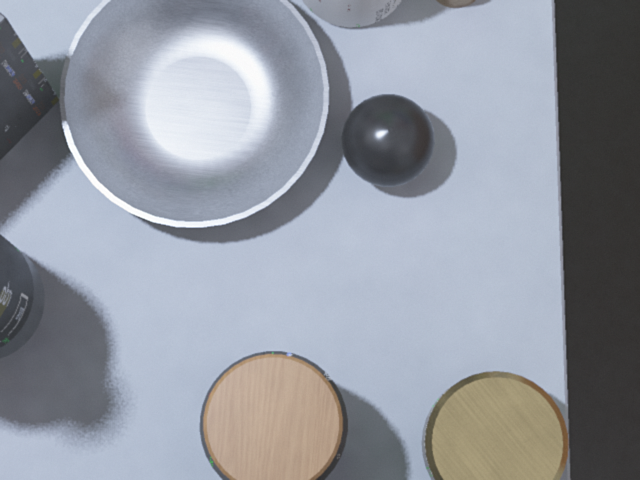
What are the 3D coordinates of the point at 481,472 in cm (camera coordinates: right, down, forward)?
(9.5, 13.6, 94.3)

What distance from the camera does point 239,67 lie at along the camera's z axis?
101.1cm

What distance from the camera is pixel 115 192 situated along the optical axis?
0.97 meters

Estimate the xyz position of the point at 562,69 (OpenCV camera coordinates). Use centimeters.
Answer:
(27.5, -19.3, 182.4)

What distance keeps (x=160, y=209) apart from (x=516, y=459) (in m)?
0.26

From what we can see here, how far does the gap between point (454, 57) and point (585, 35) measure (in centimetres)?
85.0

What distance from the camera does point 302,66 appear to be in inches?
39.06

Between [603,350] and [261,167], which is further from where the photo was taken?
[603,350]

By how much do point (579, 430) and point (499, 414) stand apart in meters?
0.84

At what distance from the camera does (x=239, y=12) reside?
100.3 centimetres

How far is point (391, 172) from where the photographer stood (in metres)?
0.96

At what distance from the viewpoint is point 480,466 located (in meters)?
0.94

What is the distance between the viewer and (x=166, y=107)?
1.01m

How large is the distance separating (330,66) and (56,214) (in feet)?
0.64

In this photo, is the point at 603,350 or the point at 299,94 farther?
the point at 603,350

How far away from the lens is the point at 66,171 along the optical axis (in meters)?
1.00
